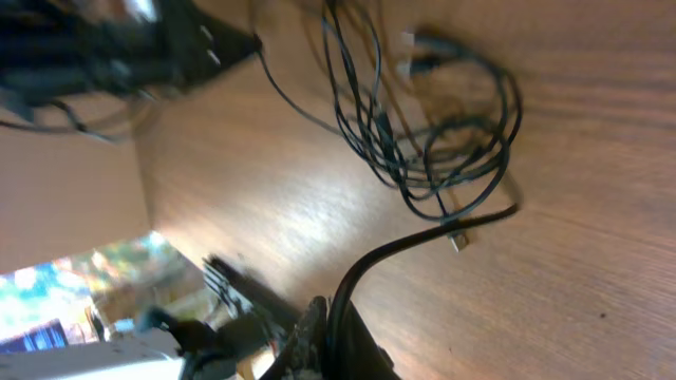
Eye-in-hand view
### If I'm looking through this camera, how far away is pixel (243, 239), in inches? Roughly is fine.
Roughly 22 in.

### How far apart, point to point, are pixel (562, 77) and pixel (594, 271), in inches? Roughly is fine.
Close to 5 in.

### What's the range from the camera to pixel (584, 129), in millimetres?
It's roughly 212 mm from the lens.

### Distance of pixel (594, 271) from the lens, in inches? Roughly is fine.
Roughly 9 in.

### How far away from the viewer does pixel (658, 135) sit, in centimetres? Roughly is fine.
Somewhere near 19 cm.

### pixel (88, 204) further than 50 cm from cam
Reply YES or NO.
YES

